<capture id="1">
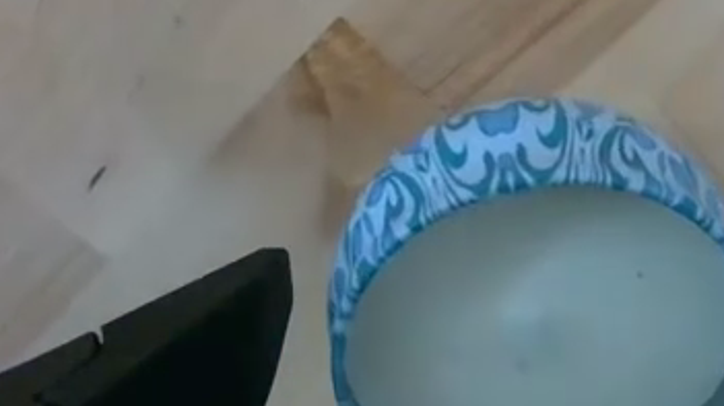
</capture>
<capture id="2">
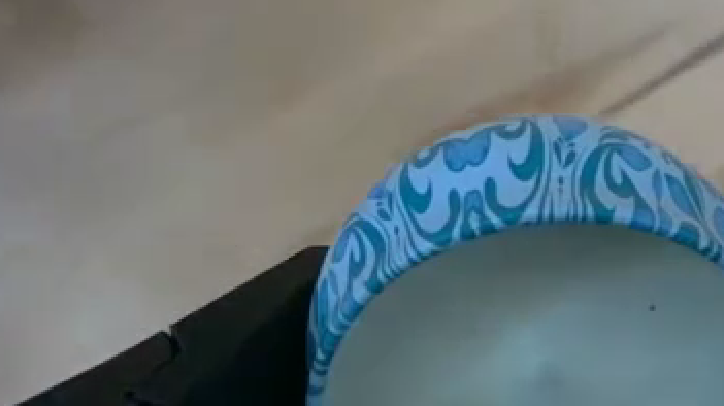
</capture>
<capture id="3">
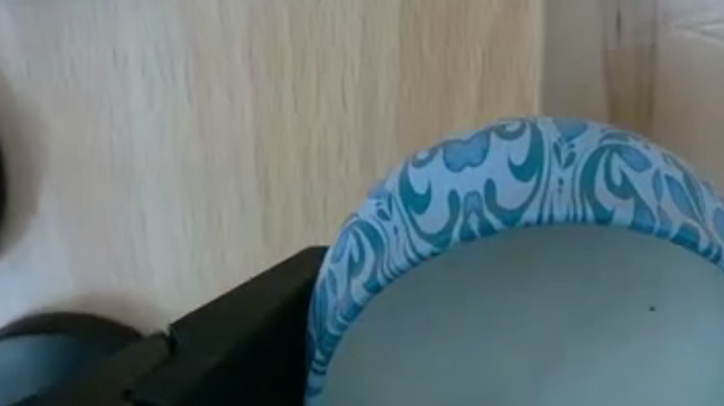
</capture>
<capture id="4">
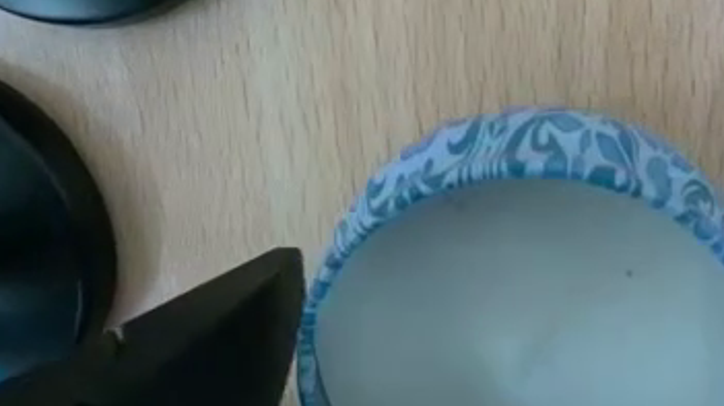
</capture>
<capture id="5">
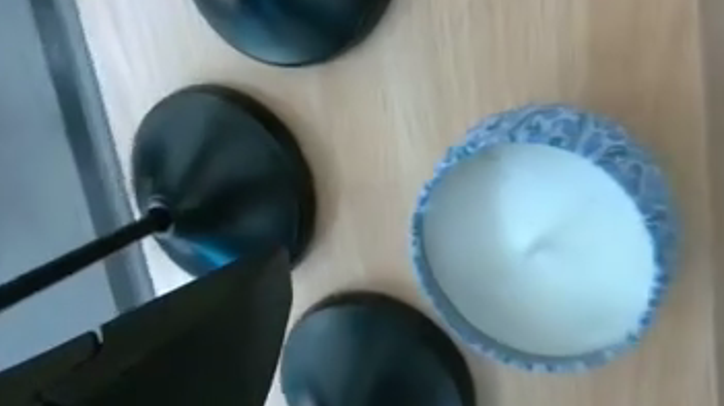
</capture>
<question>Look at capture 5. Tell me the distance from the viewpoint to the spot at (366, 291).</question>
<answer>Maybe 0.212 m.</answer>
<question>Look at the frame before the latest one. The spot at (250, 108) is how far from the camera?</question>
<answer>The depth is 0.111 m.</answer>
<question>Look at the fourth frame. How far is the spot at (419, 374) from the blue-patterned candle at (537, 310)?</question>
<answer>roughly 0.019 m</answer>
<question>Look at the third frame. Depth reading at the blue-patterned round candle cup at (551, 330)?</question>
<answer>The blue-patterned round candle cup at (551, 330) sits about 0.079 m away.</answer>
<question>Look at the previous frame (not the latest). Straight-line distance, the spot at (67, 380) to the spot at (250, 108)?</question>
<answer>Around 0.053 m, point to point.</answer>
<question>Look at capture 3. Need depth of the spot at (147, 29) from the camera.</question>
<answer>It's about 0.136 m away.</answer>
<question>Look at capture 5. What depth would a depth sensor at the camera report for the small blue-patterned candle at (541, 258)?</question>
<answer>Somewhere near 0.148 m.</answer>
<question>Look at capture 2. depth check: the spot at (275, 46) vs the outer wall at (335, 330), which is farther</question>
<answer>The spot at (275, 46), by depth.</answer>
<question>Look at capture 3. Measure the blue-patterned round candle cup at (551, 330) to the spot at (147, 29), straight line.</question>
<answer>The distance is about 0.099 m.</answer>
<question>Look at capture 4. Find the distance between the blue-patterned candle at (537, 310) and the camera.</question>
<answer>It's 0.088 m away.</answer>
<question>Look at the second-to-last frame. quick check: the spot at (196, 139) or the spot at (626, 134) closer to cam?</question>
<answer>the spot at (626, 134)</answer>
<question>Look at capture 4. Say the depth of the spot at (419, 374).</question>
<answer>Roughly 0.094 m.</answer>
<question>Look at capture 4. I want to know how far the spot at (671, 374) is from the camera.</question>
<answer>About 0.085 m from the camera.</answer>
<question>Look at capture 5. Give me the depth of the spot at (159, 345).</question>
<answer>Looks like 0.076 m.</answer>
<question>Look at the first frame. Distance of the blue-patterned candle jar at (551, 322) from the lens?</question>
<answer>Depth: 0.094 m.</answer>
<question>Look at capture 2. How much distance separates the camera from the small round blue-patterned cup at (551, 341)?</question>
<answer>It's 0.075 m away.</answer>
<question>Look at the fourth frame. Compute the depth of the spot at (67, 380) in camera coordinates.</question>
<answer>Around 0.070 m.</answer>
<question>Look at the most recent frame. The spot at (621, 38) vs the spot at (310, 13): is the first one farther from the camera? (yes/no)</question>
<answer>no</answer>
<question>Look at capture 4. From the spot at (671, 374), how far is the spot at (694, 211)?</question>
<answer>Looks like 0.027 m.</answer>
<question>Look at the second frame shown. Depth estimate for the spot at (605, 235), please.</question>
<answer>0.070 m, roughly.</answer>
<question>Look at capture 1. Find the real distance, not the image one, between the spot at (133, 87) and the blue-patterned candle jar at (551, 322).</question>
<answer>It comes to 0.075 m.</answer>
